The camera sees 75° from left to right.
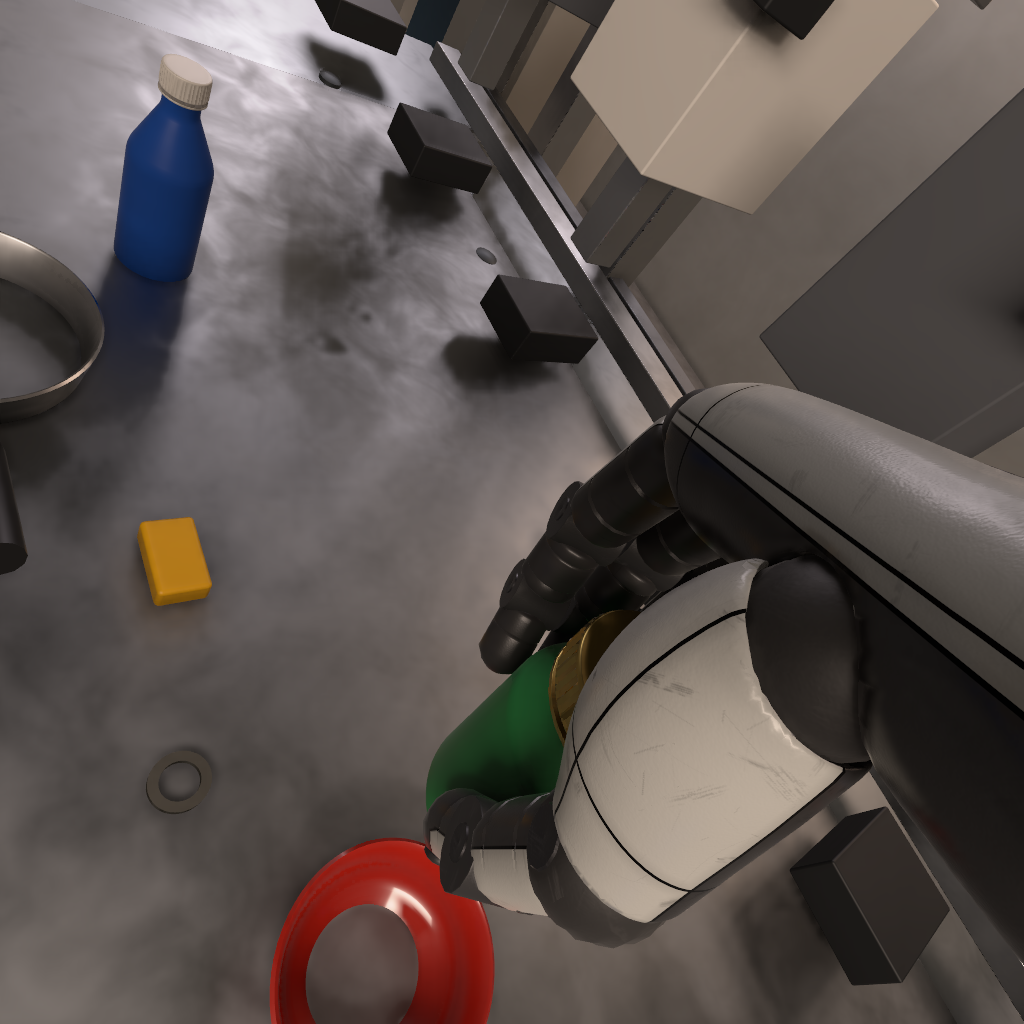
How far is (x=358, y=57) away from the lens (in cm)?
93.7

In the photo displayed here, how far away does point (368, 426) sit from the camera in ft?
1.790

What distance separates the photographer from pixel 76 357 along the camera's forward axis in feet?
1.448

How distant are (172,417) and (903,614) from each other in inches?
18.64

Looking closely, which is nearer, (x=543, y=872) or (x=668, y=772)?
(x=668, y=772)

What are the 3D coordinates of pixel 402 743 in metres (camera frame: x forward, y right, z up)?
(0.413, -0.069, -0.145)

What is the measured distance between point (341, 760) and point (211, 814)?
0.073 meters

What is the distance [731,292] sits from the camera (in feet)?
9.130

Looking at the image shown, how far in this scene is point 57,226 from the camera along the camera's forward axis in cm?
49.2

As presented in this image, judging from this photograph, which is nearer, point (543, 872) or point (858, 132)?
point (543, 872)

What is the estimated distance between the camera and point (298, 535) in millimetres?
455

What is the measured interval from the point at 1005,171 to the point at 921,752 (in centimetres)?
37.6

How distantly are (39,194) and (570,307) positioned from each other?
470mm

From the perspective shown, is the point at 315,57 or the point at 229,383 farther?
the point at 315,57

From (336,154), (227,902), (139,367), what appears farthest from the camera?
(336,154)

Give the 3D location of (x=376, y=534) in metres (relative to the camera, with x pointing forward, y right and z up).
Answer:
(0.490, -0.101, -0.017)

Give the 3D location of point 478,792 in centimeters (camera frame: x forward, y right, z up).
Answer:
(20.2, -1.0, -8.6)

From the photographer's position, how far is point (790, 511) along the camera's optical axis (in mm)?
109

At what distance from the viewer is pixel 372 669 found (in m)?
0.430

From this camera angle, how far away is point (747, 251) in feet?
8.895

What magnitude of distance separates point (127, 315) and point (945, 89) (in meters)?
2.674

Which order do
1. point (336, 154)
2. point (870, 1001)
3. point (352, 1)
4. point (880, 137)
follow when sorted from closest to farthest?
1. point (870, 1001)
2. point (336, 154)
3. point (352, 1)
4. point (880, 137)

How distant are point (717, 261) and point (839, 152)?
1.876ft
